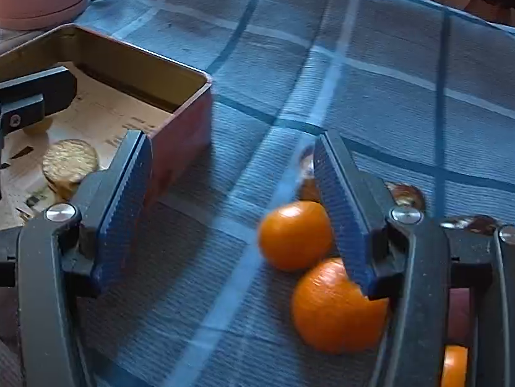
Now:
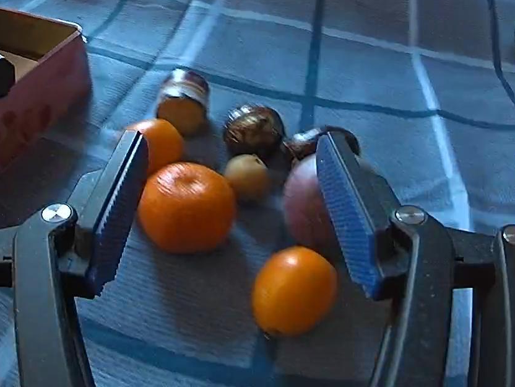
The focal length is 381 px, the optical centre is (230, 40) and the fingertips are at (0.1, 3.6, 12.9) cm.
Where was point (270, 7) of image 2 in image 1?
[394, 61]
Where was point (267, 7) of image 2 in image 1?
[390, 61]
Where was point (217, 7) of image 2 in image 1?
[340, 56]
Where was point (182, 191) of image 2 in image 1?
[351, 293]
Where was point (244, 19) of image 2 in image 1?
[369, 73]
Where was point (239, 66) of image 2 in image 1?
[369, 129]
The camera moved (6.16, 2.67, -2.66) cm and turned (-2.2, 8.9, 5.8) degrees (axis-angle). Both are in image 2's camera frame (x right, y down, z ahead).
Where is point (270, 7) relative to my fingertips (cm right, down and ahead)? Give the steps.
Match in image 1: (394, 61)
Lens distortion: too large to triangulate
Estimated depth: about 38.6 cm
Right of the camera = (x - centre x) * depth / focal length = (270 - 230) * 38.6 / 381 = 4.1 cm
Down from the camera = (y - centre y) * depth / focal length = (7 - 40) * 38.6 / 381 = -3.3 cm
From the fingertips = (right, down, depth) - fingertips = (4.1, -3.3, 38.6) - (0.1, 3.6, 12.9) = (4.0, -6.9, 25.7) cm
Between the fingers? no
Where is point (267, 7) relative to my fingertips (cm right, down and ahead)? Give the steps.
Match in image 1: (390, 61)
Lens distortion: too large to triangulate
Estimated depth: about 38.7 cm
Right of the camera = (x - centre x) * depth / focal length = (267 - 230) * 38.7 / 381 = 3.8 cm
Down from the camera = (y - centre y) * depth / focal length = (7 - 40) * 38.7 / 381 = -3.4 cm
From the fingertips = (right, down, depth) - fingertips = (3.8, -3.4, 38.7) - (0.1, 3.6, 12.9) = (3.7, -7.0, 25.8) cm
Between the fingers? no
